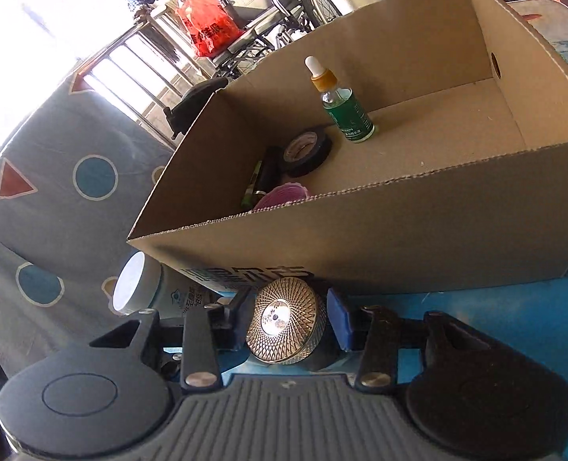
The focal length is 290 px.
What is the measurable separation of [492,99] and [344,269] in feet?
0.725

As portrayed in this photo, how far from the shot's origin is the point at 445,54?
0.724 ft

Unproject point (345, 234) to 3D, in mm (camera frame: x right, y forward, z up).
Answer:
(28, 134, -2)

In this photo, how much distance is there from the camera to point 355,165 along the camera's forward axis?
11.24 inches

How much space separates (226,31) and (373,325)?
4.919ft

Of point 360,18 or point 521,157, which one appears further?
point 360,18

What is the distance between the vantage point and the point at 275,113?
0.356 metres

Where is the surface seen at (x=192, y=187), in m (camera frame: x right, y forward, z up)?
(-0.098, 0.306, 0.046)

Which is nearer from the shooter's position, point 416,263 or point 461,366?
point 461,366

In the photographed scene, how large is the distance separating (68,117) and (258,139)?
4.195 feet

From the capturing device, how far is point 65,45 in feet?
3.934

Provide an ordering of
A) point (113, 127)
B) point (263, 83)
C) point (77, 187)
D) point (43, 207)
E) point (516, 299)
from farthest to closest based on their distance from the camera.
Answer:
point (113, 127)
point (77, 187)
point (43, 207)
point (263, 83)
point (516, 299)

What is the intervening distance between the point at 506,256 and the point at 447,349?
89mm

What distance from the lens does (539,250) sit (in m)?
0.103

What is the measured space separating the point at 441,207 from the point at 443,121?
19.2 cm

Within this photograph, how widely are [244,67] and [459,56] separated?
1.645 m

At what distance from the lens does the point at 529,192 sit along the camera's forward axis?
7.6cm

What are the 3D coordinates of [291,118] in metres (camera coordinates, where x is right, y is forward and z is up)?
(0.010, 0.356, 0.141)

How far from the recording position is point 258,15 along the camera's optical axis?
1413 mm

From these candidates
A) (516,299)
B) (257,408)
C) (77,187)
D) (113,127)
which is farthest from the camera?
(113,127)

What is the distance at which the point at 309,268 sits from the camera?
7.18 inches

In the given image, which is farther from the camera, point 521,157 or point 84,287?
point 84,287

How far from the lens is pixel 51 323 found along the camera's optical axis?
35.94 inches
